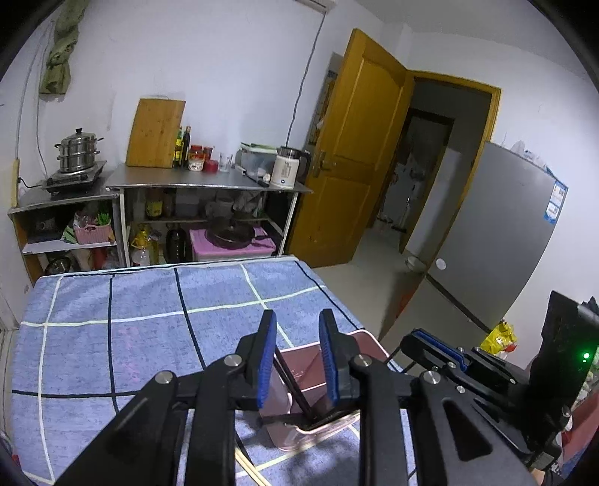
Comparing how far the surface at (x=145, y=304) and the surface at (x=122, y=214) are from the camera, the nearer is the surface at (x=145, y=304).
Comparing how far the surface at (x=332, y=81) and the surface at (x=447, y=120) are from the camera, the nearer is the surface at (x=332, y=81).
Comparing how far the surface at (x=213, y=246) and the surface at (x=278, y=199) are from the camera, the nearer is the surface at (x=213, y=246).
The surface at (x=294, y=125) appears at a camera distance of 1.5 m.
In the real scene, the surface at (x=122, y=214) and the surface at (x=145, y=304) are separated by 0.8 m, point to point.
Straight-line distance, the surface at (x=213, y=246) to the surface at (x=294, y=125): 1.1 m.
